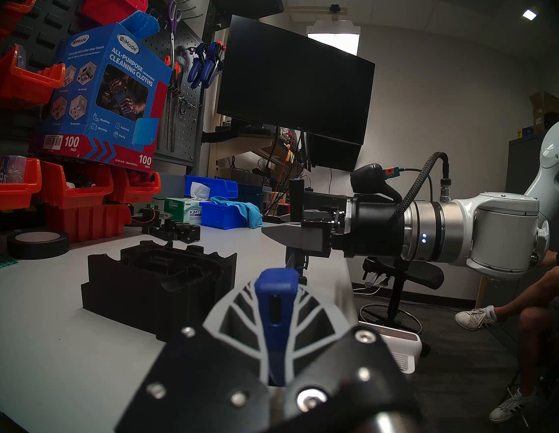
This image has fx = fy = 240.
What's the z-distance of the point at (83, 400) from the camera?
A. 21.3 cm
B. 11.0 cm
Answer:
B
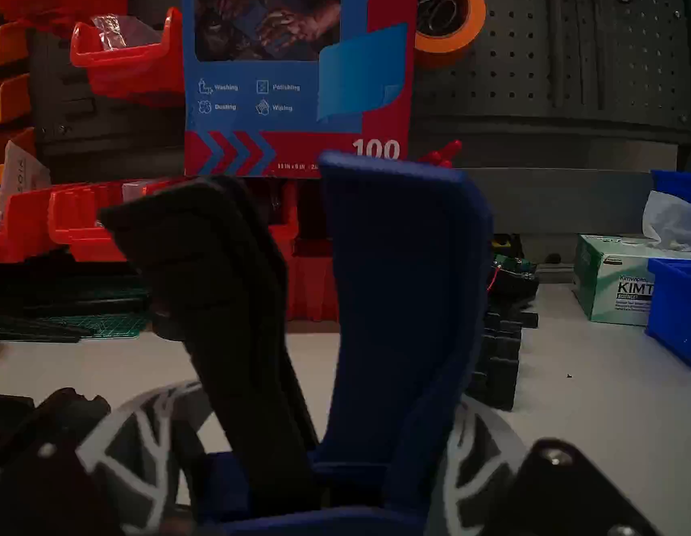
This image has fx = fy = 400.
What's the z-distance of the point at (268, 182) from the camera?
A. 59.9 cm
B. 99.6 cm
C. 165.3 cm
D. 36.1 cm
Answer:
D
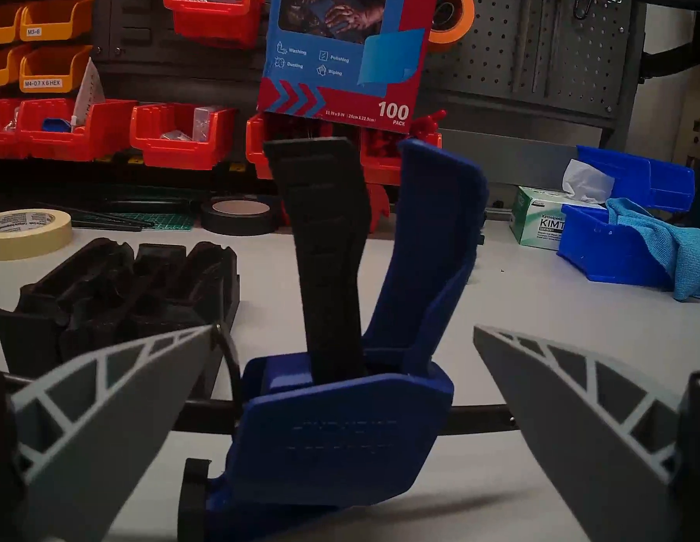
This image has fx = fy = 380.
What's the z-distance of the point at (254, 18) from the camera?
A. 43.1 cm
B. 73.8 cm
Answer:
A
